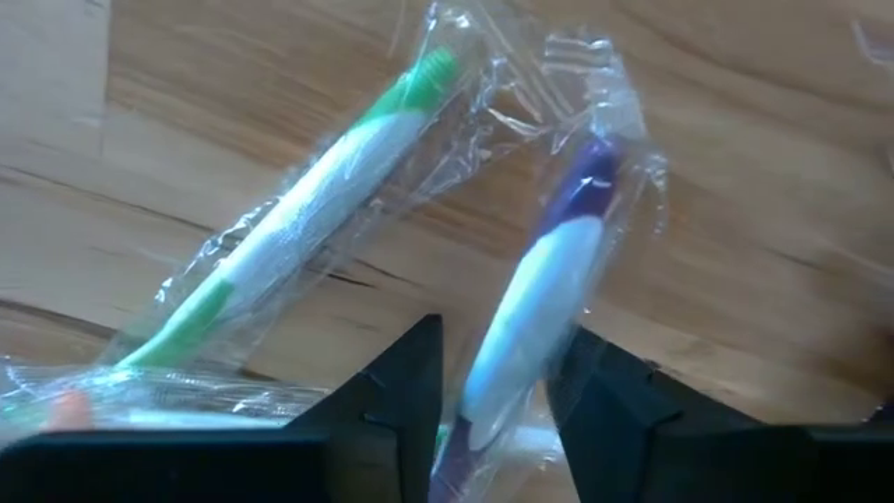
To get the green-and-white brush @ column 301, row 210 sliding toward the purple-and-white brush @ column 538, row 299, which side of it do I hit, left or right, camera view? Answer: left
From the camera's view, which way should the purple-and-white brush @ column 538, row 299 not be slid if it is meant to get closer to the green-and-white brush @ column 301, row 210 sideways: left or right? Answer: right
